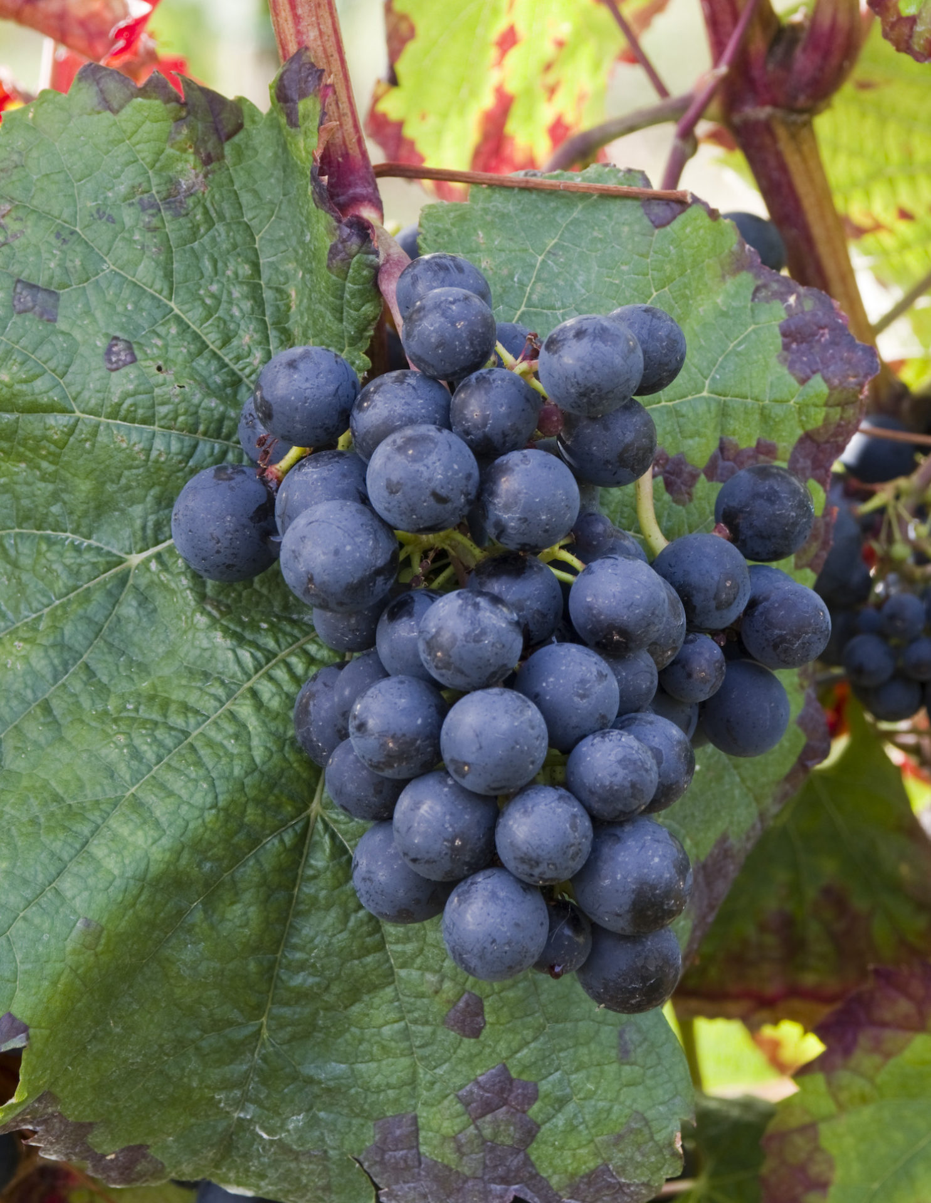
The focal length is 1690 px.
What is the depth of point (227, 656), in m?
0.240
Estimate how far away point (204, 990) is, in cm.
23.9
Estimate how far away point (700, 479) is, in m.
0.257
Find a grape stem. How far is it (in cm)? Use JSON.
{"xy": [648, 515], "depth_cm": 22.5}
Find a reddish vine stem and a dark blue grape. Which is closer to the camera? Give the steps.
Reddish vine stem: at (525, 182), depth ≈ 25.2 cm
Dark blue grape: at (634, 877), depth ≈ 19.1 cm
Compare the depths: 19.1 < 25.2
Answer: dark blue grape
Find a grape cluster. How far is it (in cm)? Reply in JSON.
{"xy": [510, 627], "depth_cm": 19.2}
